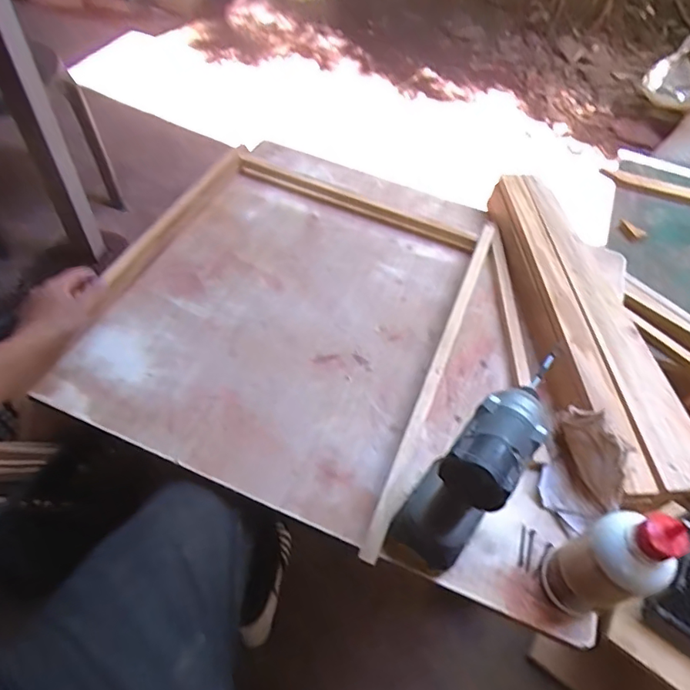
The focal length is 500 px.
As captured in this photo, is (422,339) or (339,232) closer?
(422,339)

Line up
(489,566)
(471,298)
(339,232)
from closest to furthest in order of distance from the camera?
(489,566), (471,298), (339,232)

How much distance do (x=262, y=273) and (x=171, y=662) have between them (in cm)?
54.1

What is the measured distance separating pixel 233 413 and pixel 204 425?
3.9 cm

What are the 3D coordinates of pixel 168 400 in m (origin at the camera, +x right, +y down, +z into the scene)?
(-0.234, 0.073, 0.668)

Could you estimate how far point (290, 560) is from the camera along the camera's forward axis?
3.630 ft

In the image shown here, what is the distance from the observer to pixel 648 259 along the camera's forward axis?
1.11 meters

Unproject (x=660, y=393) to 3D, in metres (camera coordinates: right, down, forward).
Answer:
(0.433, 0.066, 0.693)

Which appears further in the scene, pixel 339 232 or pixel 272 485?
pixel 339 232

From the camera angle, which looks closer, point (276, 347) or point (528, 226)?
point (276, 347)

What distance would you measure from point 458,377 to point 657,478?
27.1 centimetres

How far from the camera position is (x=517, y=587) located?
1.860ft

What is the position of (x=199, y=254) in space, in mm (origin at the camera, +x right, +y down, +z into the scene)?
(-236, -147, 821)

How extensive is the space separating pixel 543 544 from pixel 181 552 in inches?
16.59

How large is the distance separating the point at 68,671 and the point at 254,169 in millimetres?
805

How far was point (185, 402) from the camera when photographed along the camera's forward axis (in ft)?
2.19

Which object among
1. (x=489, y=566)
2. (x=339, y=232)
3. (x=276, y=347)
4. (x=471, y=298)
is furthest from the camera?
(x=339, y=232)

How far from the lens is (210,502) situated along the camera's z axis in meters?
0.61

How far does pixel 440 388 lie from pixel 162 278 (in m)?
0.47

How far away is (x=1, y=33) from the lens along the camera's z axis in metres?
0.95

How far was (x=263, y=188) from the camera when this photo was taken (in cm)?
95.2

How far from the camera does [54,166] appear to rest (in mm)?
1414

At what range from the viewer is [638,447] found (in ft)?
1.94
